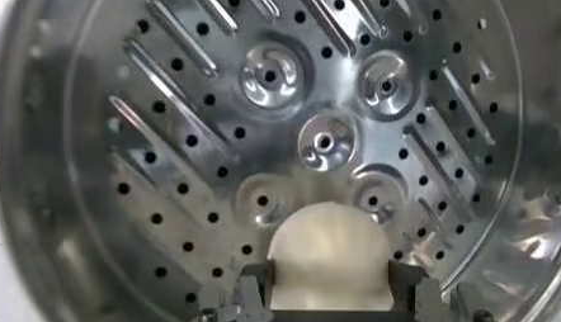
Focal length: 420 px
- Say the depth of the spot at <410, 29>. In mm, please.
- 250 mm
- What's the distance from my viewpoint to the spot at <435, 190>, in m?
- 0.28 m
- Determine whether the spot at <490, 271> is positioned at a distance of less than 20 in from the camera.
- yes
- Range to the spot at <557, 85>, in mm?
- 245 mm
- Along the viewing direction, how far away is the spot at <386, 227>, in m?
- 0.28 m
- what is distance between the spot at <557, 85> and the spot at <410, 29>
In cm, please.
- 10 cm
